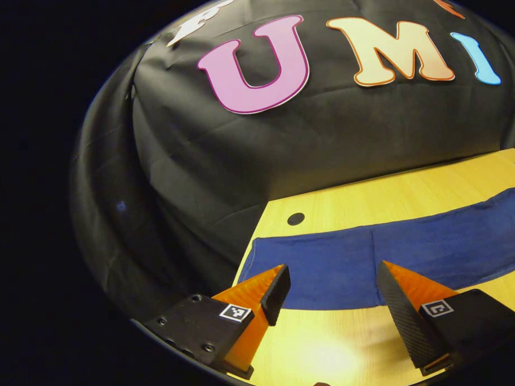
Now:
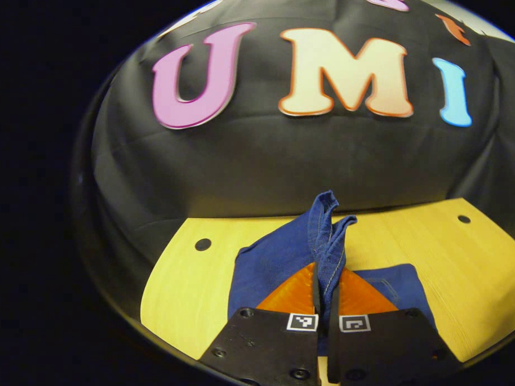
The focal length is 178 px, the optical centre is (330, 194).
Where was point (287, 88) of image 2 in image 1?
[355, 66]
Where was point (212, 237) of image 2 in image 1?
[304, 210]
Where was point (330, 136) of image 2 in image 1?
[401, 100]
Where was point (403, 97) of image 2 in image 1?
[444, 65]
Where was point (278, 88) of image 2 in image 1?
[343, 66]
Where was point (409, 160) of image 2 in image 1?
[463, 116]
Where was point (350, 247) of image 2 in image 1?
[438, 193]
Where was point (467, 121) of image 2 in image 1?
[498, 80]
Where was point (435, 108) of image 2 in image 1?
[470, 71]
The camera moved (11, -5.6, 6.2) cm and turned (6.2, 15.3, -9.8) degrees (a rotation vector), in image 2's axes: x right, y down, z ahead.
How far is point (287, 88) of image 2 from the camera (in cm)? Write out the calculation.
Match in image 1: (355, 66)
Lens distortion: too large to triangulate
Estimated depth ≈ 29.6 cm
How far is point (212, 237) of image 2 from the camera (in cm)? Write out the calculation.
Match in image 1: (304, 210)
Lens distortion: too large to triangulate
Estimated depth ≈ 40.7 cm
